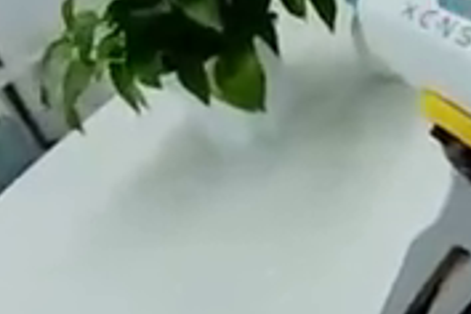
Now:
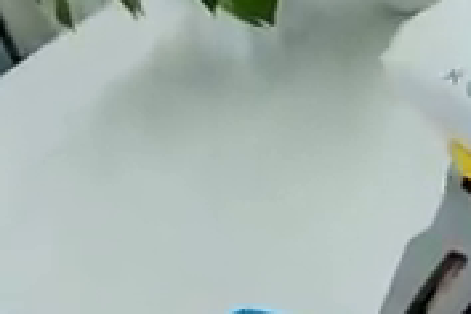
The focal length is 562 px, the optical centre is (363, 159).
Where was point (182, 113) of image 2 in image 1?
[192, 199]
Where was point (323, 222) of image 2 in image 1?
[318, 294]
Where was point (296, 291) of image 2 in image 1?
out of view
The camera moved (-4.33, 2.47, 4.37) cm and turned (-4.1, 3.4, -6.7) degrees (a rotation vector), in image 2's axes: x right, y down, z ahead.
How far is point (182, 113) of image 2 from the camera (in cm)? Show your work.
Match in image 1: (192, 199)
Lens distortion: too large to triangulate
Estimated depth ≈ 57.1 cm
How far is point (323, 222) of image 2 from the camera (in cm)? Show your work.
Match in image 1: (318, 294)
Lens distortion: small
Without the rotation = (318, 294) rotated by (4.1, -3.4, 6.7) degrees = (272, 245)
Disparity in x = 272 - 323 = -51 px
Pixels from centre = 272 - 363 = -91 px
Depth = (focal length * move right - pixels from centre * move ahead) / disparity = (562 * (-4.33) - (-91) * 4.37) / (-51) = (-2433.46 - (-397.67)) / (-51) = -2035.79 / (-51) = 39.9 cm
